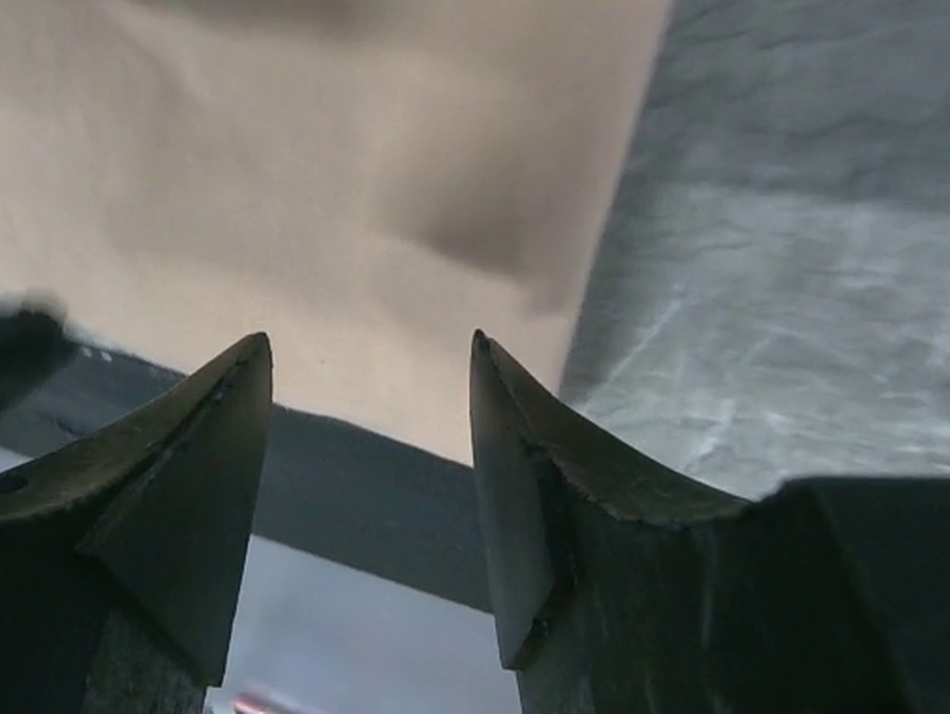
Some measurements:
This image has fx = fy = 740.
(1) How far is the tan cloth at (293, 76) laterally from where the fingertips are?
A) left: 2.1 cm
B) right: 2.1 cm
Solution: A) left: 2.1 cm
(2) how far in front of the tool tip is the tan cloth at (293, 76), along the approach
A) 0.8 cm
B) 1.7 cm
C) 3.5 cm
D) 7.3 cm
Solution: D) 7.3 cm
